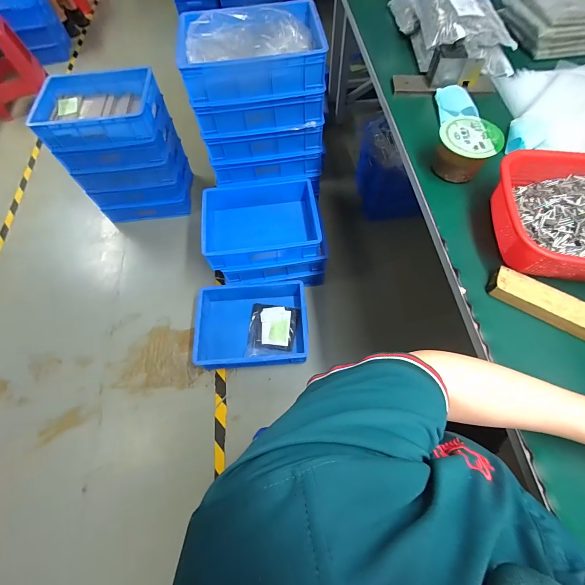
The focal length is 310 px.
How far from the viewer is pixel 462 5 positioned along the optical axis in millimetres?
645

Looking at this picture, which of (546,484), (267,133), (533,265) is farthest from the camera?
(267,133)

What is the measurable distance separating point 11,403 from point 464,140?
160.9cm

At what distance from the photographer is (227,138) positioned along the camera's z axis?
0.992 meters

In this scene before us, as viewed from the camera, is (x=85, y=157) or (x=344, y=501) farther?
(x=85, y=157)

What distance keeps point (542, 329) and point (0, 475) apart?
1582 mm

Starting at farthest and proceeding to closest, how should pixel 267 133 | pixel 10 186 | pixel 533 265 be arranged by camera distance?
pixel 10 186 > pixel 267 133 > pixel 533 265

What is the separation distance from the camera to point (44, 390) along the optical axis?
1.161 meters

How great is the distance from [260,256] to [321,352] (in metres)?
0.428

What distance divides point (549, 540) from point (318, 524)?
200 mm

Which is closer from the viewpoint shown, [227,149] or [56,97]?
[227,149]

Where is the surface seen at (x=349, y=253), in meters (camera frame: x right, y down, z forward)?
(0.277, -0.188, 1.478)

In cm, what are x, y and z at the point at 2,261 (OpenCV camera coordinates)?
(-133.4, -14.5, 141.2)

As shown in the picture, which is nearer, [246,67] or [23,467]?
[246,67]

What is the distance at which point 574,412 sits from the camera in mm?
305

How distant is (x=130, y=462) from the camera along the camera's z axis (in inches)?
40.77

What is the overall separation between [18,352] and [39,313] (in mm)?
166

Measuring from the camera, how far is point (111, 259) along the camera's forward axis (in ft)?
4.549

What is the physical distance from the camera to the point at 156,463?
3.344 ft

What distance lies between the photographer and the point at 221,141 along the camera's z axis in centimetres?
100.0

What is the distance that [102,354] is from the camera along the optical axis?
1.198 meters

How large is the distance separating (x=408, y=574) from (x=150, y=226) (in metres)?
1.568

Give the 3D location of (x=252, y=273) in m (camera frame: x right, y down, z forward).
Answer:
(-0.157, -0.074, 1.191)
